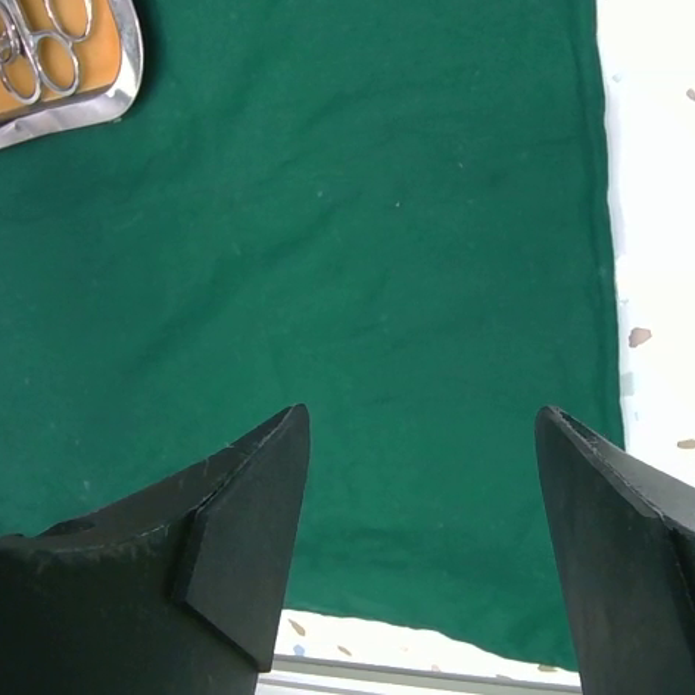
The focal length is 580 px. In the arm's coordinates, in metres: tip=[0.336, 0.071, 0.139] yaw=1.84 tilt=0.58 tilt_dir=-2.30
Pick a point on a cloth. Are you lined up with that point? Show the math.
Cloth: pixel (342, 212)
Spot straight below the gripper: (518, 289)
Offset right in the picture ~ -0.084 m
Offset up in the picture ~ 0.029 m
Picture right, in the arm's axes = (cos(yaw), sin(yaw)) = (cos(1.84), sin(1.84)) = (-0.266, 0.964)
Picture up, in the arm's axes = (-sin(yaw), cos(yaw)) = (-0.964, -0.266)
Move = offset right * picture right + offset up * picture up = -0.084 * (-0.266, 0.964) + 0.029 * (-0.964, -0.266) = (-0.006, -0.089) m
New position = tip + move = (0.336, 0.071) + (-0.006, -0.089) = (0.330, -0.018) m
Distance to move = sqrt((-0.006)**2 + (-0.089)**2) = 0.089 m
Lined up (within 0.02 m)? 0.089 >= 0.02, so no
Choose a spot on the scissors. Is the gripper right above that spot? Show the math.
Scissors: pixel (18, 40)
Spot straight below the gripper: (518, 289)
Offset right in the picture ~ -0.251 m
Offset up in the picture ~ 0.107 m
Picture right, in the arm's axes = (cos(yaw), sin(yaw)) = (cos(1.84), sin(1.84)) = (-0.266, 0.964)
Picture up, in the arm's axes = (-sin(yaw), cos(yaw)) = (-0.964, -0.266)
Move = offset right * picture right + offset up * picture up = -0.251 * (-0.266, 0.964) + 0.107 * (-0.964, -0.266) = (-0.036, -0.270) m
New position = tip + move = (0.336, 0.071) + (-0.036, -0.270) = (0.300, -0.199) m
Distance to move = sqrt((-0.036)**2 + (-0.270)**2) = 0.272 m
Lined up (within 0.02 m)? 0.272 >= 0.02, so no
